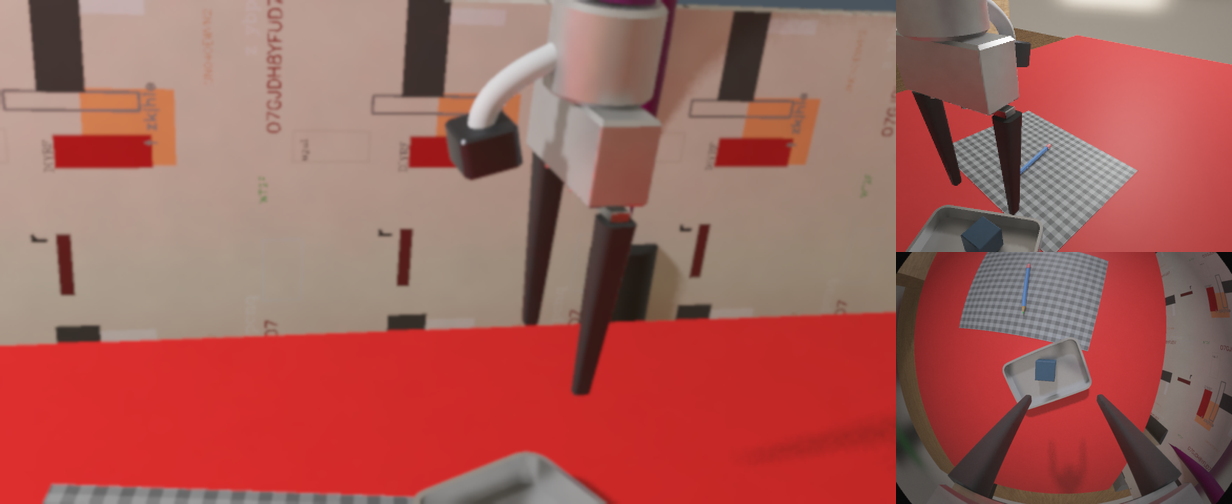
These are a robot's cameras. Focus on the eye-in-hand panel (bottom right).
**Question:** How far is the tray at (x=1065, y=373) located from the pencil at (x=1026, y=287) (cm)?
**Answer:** Best guess: 21.5cm.

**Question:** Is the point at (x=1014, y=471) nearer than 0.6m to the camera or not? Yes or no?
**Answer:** Yes

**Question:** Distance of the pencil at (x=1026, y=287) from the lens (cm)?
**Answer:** About 20.8cm.

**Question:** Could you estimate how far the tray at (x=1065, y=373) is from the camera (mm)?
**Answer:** I'd say 266mm.

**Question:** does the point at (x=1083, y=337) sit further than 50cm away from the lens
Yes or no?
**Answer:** No

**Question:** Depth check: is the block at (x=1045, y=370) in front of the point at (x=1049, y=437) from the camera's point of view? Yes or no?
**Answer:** Yes

